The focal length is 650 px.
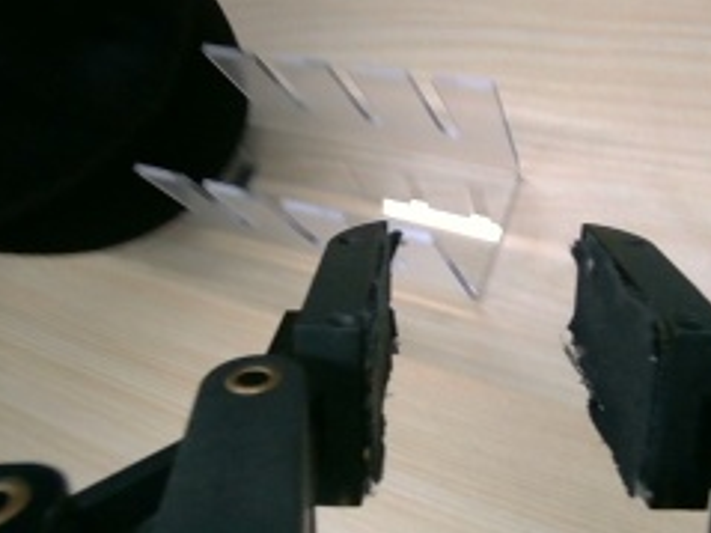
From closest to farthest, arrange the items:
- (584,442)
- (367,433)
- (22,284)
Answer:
(367,433)
(584,442)
(22,284)

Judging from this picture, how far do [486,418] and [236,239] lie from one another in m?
0.159

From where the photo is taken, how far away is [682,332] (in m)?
0.069

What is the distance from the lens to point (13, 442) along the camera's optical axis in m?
0.350

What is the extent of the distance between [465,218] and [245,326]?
0.386 ft

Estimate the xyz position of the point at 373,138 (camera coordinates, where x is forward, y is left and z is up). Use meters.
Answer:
(0.333, -0.010, 0.066)

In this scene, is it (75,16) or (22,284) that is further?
(22,284)

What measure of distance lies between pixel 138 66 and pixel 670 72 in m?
0.232

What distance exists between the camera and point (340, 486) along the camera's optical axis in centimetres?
8.2

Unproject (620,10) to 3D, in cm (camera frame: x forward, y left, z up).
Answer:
(30.6, -13.3, 12.9)

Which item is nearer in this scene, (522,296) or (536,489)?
(536,489)

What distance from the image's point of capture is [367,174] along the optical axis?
0.327 metres

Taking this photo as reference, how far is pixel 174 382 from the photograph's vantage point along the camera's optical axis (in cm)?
32.6

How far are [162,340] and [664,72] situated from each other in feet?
0.908

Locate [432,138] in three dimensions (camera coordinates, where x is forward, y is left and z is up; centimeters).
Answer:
(31.3, -3.9, 6.3)

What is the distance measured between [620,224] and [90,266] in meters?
0.281

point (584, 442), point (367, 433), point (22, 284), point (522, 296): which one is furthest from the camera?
point (22, 284)

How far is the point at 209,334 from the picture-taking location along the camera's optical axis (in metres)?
0.328

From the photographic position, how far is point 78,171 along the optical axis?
0.257 meters

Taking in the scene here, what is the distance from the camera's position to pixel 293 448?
2.45 inches

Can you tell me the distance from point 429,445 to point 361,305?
0.657ft

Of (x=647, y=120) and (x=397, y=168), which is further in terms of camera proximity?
(x=397, y=168)

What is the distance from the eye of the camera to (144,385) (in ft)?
1.090
